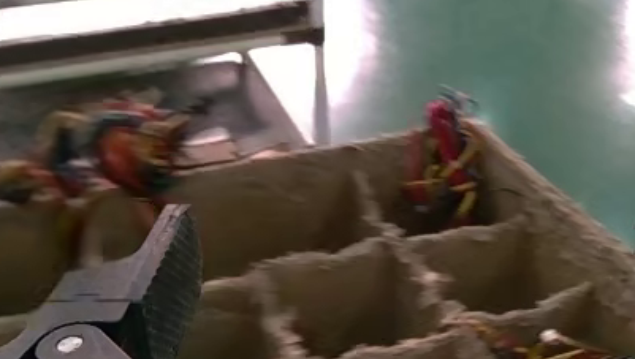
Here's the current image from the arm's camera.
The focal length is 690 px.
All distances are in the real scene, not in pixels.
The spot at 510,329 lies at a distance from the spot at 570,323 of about 5.3 centimeters.
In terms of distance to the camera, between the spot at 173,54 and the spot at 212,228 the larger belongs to the spot at 173,54.
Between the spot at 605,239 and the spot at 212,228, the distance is 26.4 centimeters.
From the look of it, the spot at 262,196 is 49.5 centimeters from the camera.
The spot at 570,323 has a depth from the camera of 41.3 centimeters.
